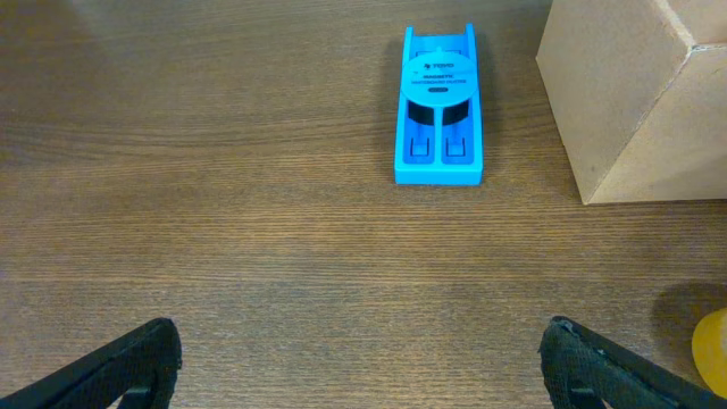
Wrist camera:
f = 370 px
In gripper coordinates, the offset from the fingertips to the smooth blue plastic case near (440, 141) is 4.7 centimetres right, 0.8 centimetres up and 15.0 centimetres forward.
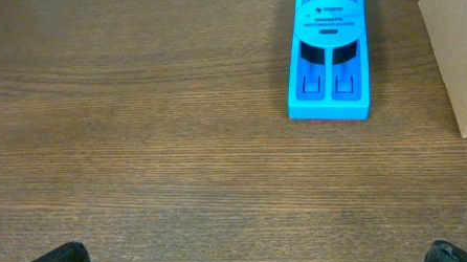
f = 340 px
In gripper coordinates, the offset from the fingertips to the smooth blue plastic case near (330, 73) is 4.7 centimetres right, 1.0 centimetres up and 15.3 centimetres forward.
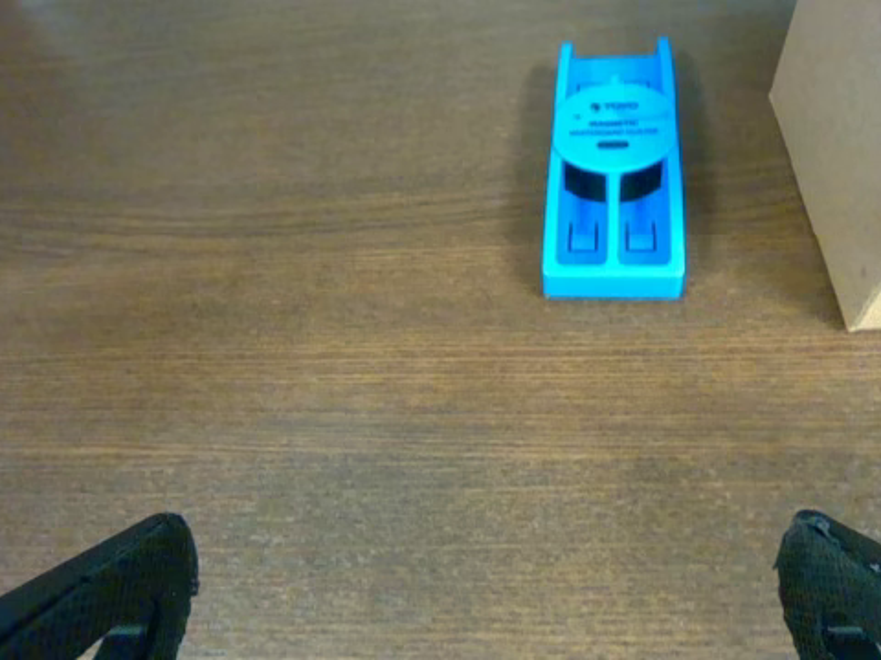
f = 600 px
In gripper coordinates, the offset from the fingertips to the smooth blue plastic case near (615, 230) is 4.7 centimetres right, 0.7 centimetres up and 14.9 centimetres forward.
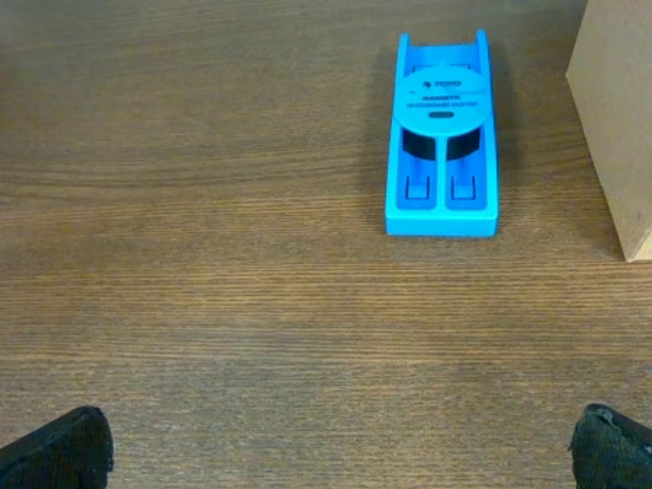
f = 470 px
In gripper coordinates, the offset from the fingertips to the smooth blue plastic case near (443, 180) is 4.7 centimetres right, 0.8 centimetres up and 15.0 centimetres forward.
